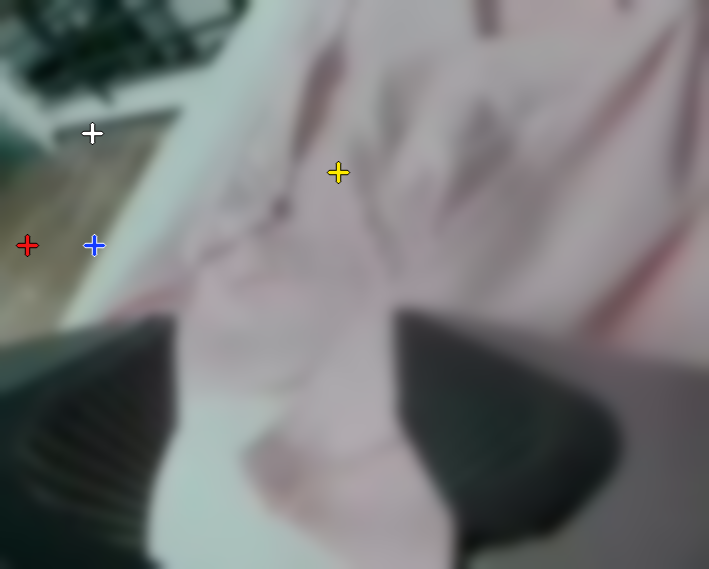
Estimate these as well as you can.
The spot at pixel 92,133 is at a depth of 2.0 m.
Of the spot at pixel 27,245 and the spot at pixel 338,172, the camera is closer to the spot at pixel 338,172.
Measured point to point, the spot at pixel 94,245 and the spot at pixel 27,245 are 0.6 m apart.
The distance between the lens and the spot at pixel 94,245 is 1.5 m.
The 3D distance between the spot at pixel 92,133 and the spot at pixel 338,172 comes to 2.4 m.
